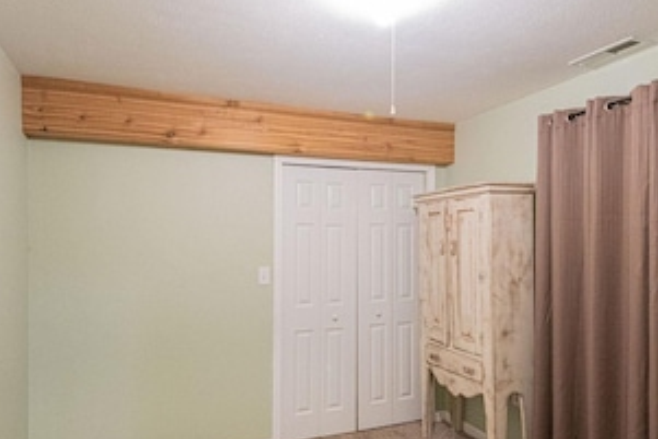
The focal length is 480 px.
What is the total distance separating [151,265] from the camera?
9.91 feet

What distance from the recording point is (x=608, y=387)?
2.25 metres

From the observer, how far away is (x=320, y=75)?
2729 mm

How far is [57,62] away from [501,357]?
281 centimetres

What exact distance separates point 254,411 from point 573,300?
6.96 ft

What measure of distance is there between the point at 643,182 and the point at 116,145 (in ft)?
9.24

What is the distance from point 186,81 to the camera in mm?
2852

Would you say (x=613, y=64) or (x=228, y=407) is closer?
(x=613, y=64)

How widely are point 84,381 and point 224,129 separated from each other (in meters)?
1.73

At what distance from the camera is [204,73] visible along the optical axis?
2.71 metres

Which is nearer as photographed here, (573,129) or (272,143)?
(573,129)

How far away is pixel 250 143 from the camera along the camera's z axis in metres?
3.21

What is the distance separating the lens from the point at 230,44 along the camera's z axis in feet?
7.67

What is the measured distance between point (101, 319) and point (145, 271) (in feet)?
1.22

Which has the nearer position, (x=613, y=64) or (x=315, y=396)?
(x=613, y=64)

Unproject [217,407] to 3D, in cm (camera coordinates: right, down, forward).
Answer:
(-73, 126, 309)

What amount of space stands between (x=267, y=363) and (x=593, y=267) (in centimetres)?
210

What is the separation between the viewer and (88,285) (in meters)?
2.88

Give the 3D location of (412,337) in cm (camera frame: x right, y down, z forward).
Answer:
(66, 95, 368)

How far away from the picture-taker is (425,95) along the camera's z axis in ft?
10.1

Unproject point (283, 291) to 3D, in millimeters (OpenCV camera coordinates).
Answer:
(-311, 528, 3336)
